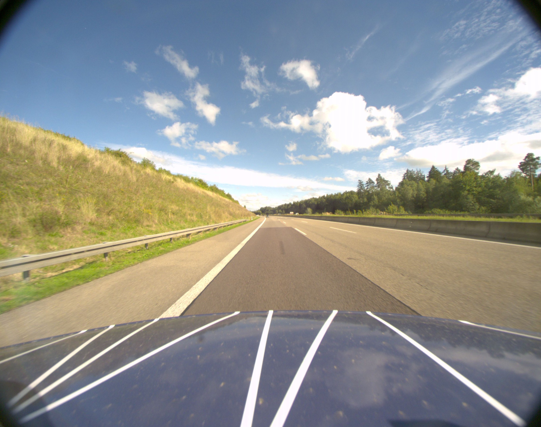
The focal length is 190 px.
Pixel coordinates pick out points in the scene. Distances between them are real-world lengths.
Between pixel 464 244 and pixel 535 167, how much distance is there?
92178mm

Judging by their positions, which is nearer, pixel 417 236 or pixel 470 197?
pixel 417 236

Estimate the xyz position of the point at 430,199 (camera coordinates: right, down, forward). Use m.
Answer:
(63.83, -6.48, 76.35)

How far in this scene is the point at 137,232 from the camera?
37.7ft

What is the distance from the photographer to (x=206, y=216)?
2699 centimetres

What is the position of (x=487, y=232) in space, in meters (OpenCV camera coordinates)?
(10.86, 0.85, 9.54)

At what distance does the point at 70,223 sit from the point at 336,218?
30733 millimetres

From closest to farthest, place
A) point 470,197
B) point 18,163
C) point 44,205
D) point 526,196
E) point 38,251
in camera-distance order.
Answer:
1. point 38,251
2. point 44,205
3. point 18,163
4. point 526,196
5. point 470,197

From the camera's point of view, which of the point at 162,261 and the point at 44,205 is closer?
the point at 162,261

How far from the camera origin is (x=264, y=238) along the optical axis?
12.7 metres

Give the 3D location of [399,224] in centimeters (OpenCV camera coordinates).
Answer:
(1093, 75, 1620)

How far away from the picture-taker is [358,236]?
12391 mm

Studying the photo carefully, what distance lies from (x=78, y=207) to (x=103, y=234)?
5.29 ft

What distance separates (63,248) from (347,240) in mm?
12799

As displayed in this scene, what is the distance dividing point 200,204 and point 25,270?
29737 mm

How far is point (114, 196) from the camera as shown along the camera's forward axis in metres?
14.3

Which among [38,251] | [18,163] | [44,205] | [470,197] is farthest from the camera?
[470,197]

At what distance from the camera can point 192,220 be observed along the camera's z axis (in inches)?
784

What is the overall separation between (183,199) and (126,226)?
16.9m

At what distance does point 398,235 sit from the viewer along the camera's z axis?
12140 mm

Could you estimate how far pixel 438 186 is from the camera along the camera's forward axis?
67.5 metres

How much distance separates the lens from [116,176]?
18.2m

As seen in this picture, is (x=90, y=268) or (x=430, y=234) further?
(x=430, y=234)
